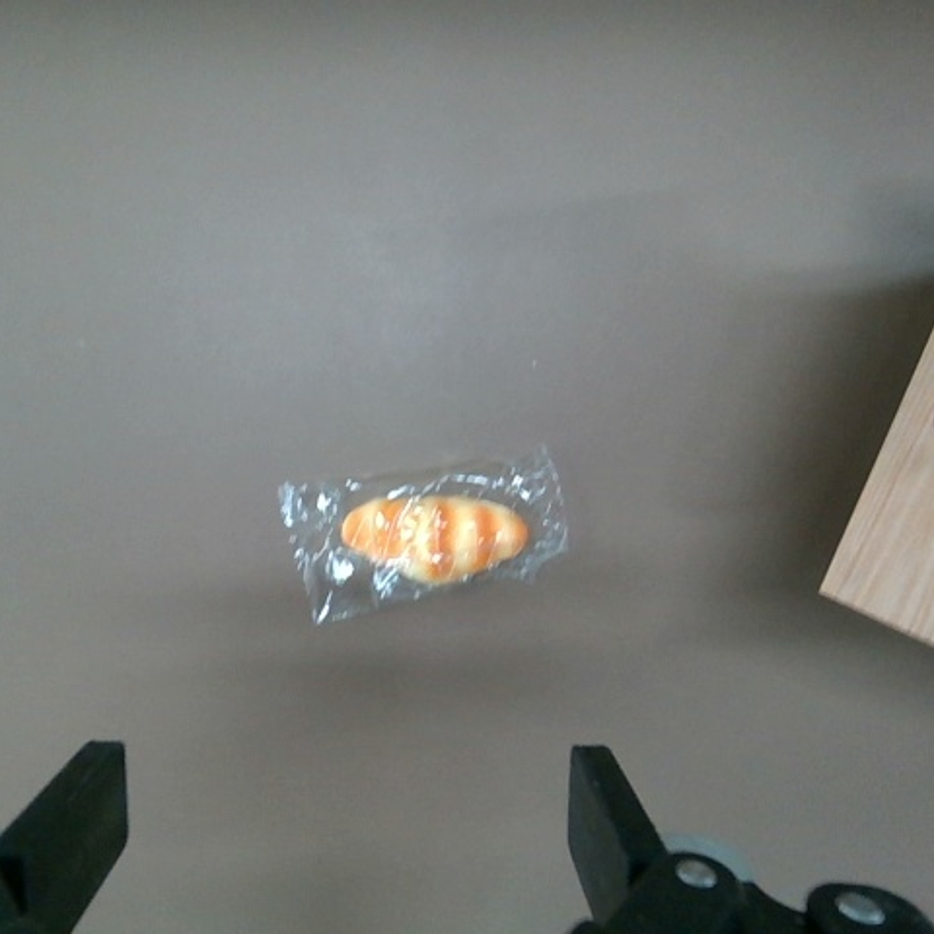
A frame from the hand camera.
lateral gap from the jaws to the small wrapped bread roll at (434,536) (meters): 0.039 right
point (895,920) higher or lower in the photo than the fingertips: lower
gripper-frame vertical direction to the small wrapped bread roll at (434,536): down
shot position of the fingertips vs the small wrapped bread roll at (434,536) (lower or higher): lower
